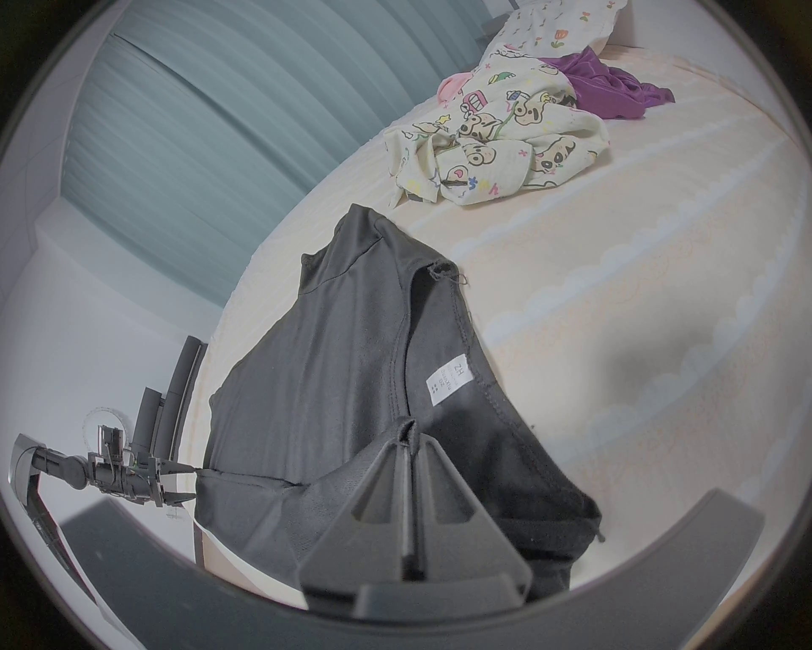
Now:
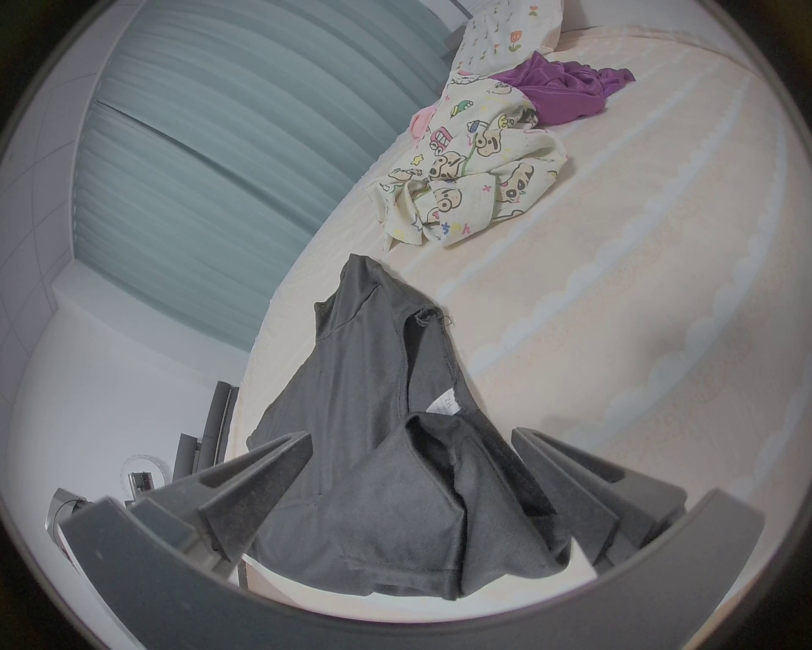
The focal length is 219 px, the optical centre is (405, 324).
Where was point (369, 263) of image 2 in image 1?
[372, 215]
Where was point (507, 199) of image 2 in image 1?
[541, 170]
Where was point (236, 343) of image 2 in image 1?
[215, 299]
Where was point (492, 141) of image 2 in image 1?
[533, 112]
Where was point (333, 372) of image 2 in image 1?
[314, 328]
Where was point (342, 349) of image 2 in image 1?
[328, 305]
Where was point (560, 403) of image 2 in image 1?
[591, 383]
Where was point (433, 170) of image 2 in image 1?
[464, 127]
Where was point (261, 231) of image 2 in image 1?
[255, 182]
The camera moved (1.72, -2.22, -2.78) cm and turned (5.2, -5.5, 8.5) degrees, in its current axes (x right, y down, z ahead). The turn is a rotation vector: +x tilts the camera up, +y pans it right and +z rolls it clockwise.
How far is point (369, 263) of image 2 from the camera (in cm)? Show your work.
In image 1: (372, 215)
Lens distortion: too large to triangulate
Estimated depth ≈ 29.8 cm
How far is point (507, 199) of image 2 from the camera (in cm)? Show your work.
In image 1: (541, 170)
Lens distortion: too large to triangulate
Estimated depth ≈ 17.5 cm
